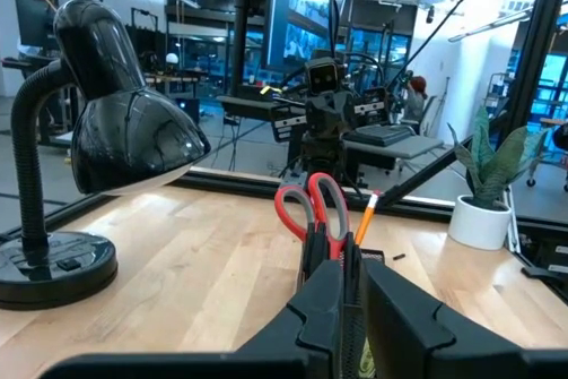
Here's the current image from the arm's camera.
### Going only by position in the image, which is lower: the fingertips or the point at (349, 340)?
In the image, the point at (349, 340) appears lower than the fingertips.

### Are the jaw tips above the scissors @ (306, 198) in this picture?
No.

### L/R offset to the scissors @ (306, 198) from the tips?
From here, 17 millimeters left.

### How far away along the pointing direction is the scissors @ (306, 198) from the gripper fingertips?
Something like 226 millimeters.

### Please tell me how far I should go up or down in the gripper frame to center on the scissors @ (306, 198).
You'd move 54 millimeters down.

